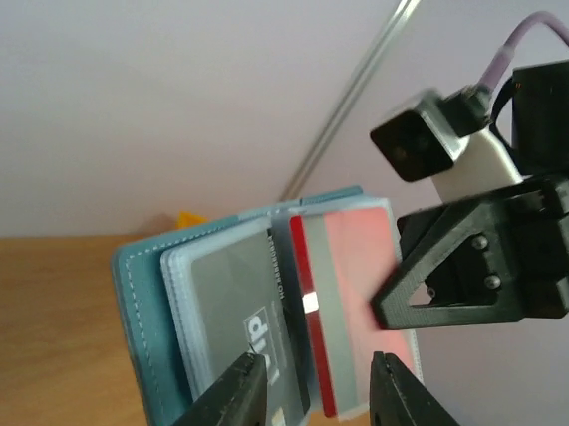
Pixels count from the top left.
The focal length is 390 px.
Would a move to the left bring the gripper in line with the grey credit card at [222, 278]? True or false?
true
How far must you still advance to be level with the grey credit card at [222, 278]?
4.4 centimetres
